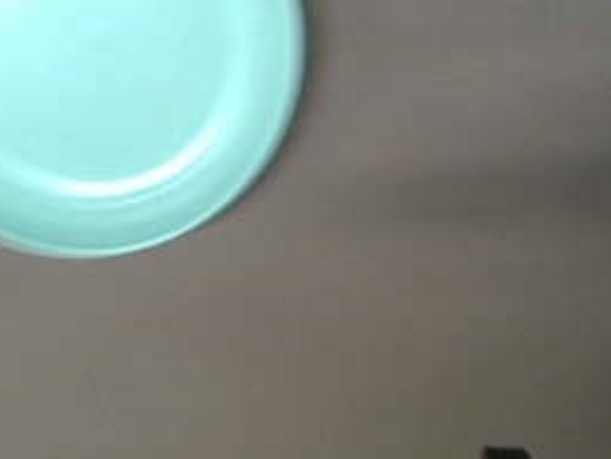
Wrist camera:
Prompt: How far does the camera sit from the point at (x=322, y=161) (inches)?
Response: 17.2 inches

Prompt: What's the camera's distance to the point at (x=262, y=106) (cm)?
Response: 41.3 centimeters

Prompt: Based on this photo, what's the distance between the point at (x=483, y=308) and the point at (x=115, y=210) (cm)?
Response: 19.0 centimeters

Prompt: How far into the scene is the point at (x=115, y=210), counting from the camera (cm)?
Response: 43.0 centimeters

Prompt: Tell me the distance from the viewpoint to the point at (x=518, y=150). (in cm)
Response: 43.9 centimeters

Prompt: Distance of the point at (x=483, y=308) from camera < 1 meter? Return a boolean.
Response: true

